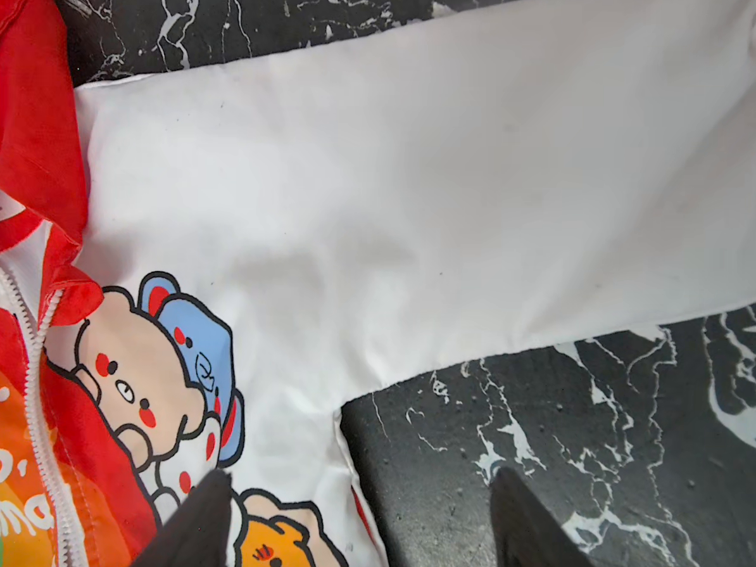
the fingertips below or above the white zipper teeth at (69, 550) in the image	Above
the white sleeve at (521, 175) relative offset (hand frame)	Right 6.7 cm; up 3.1 cm; forward 11.7 cm
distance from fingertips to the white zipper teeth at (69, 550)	24.1 cm
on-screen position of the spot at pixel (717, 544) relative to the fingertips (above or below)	Below
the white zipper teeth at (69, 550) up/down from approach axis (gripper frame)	Down 15.8 cm
